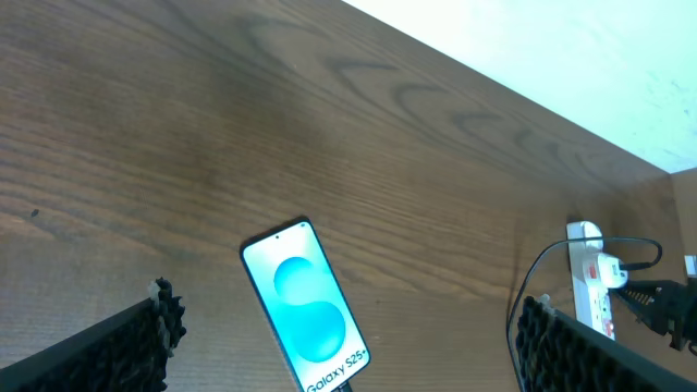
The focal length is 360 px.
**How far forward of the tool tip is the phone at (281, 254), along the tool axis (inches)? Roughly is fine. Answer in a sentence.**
The remaining forward travel before the fingers are even with the phone is 8 inches.

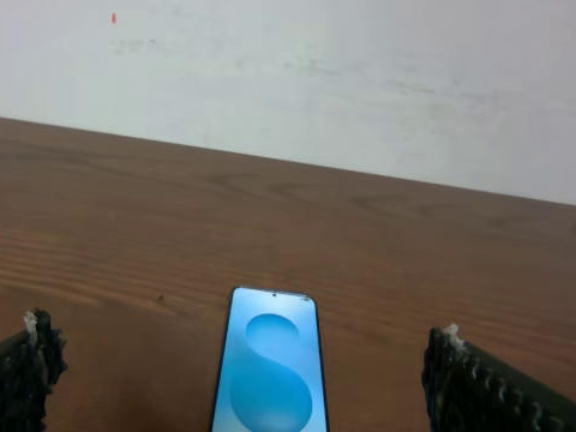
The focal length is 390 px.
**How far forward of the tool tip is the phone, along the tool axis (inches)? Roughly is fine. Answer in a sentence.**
The remaining forward travel before the fingers are even with the phone is 5 inches.

